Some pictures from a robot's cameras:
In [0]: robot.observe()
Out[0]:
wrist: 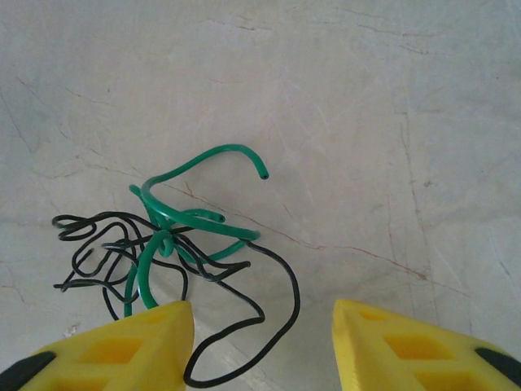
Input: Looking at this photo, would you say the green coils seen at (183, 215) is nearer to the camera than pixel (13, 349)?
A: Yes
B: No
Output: A
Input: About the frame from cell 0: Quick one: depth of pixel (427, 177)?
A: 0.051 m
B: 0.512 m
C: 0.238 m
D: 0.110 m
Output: D
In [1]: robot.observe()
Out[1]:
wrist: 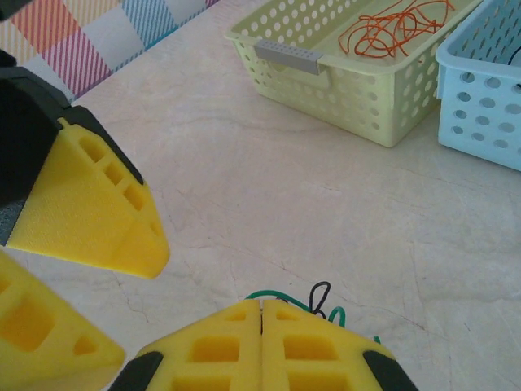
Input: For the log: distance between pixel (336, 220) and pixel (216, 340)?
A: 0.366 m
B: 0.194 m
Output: B
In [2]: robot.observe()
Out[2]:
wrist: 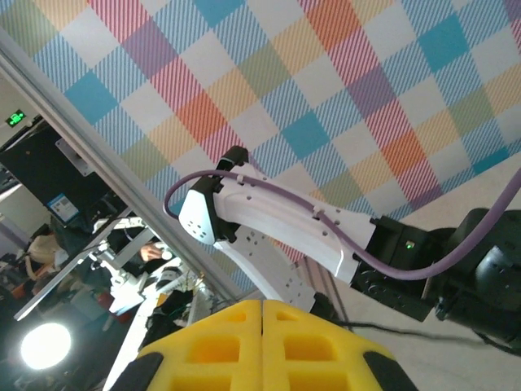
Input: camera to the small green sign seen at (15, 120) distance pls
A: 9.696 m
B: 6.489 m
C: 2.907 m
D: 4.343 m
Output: D
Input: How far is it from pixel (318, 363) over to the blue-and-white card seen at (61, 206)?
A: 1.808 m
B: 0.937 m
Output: B
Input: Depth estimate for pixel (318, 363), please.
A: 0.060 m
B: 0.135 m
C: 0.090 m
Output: A
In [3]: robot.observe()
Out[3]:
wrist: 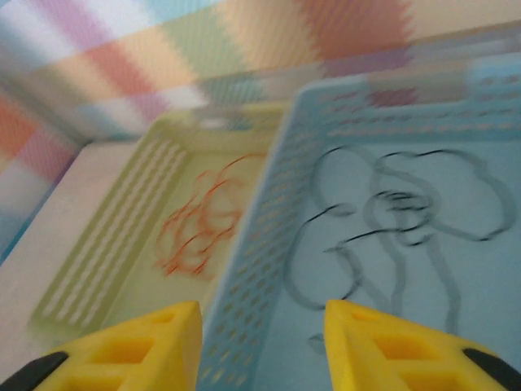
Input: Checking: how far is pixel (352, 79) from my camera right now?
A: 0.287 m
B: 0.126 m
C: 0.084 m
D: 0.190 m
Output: A
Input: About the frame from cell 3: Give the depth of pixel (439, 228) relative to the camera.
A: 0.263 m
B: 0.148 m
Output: A
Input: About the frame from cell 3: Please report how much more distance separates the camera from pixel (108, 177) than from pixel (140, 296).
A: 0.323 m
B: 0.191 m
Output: B
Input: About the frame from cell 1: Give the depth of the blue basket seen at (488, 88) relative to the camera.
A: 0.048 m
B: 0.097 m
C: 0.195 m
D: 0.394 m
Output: C
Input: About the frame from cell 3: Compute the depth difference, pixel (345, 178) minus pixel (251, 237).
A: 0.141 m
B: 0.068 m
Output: B
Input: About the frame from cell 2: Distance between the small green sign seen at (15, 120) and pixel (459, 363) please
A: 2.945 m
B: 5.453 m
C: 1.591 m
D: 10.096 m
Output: B
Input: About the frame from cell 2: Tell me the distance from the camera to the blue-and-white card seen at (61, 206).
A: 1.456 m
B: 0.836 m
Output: B
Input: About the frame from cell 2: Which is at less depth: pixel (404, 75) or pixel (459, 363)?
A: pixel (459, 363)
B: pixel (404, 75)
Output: A
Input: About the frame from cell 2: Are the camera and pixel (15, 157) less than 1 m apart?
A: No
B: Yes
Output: B
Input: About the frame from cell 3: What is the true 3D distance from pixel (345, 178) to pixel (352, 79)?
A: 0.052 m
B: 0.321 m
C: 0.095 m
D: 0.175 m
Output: C
